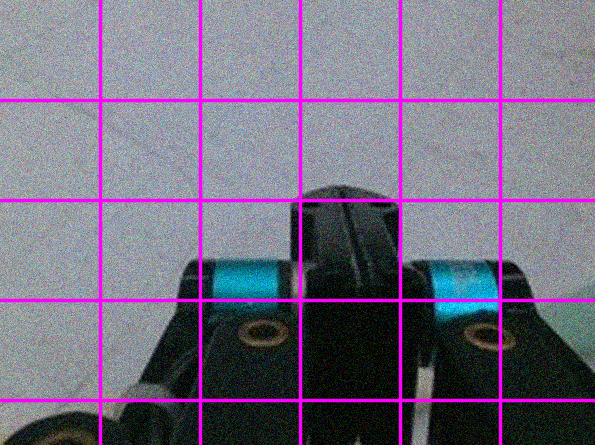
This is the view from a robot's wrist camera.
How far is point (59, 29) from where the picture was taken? 216 mm
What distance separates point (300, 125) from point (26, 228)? 90 mm
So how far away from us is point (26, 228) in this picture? 159 mm
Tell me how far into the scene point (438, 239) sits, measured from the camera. 174 mm
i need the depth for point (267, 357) 66 mm
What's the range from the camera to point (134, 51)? 214 mm
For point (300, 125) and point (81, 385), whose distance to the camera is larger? point (300, 125)
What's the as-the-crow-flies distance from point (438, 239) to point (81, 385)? 103 mm
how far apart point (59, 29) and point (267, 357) 193 mm
